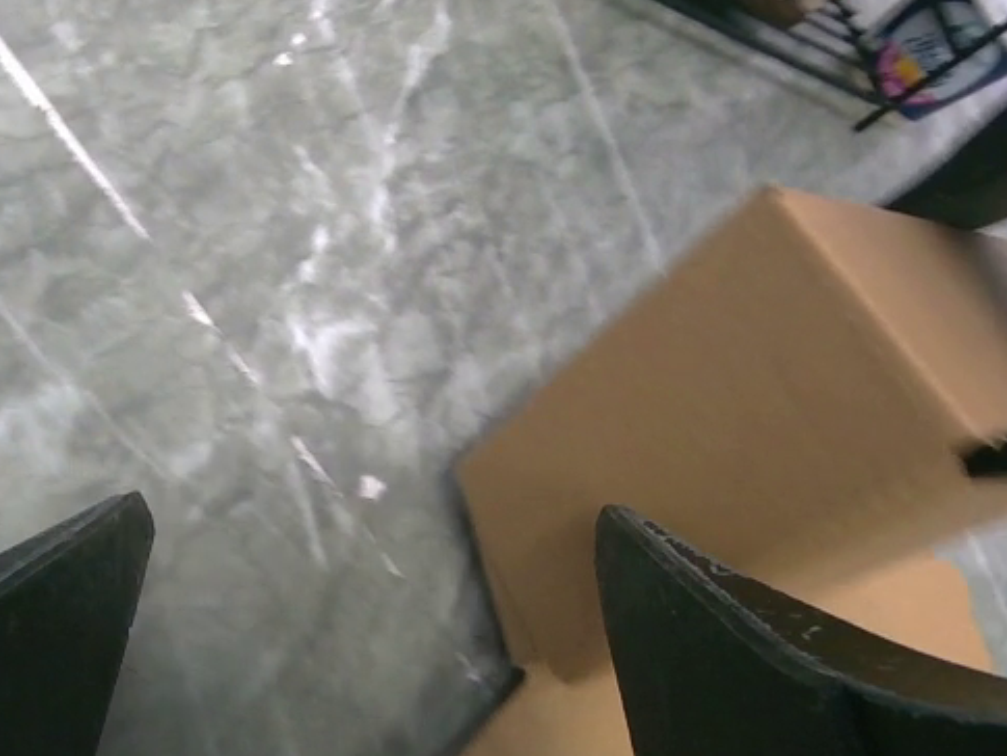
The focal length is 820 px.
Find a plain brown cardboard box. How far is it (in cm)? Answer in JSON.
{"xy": [787, 399], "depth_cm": 12.4}
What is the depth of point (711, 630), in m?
0.10
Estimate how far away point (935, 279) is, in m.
0.14
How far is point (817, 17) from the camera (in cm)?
41.4
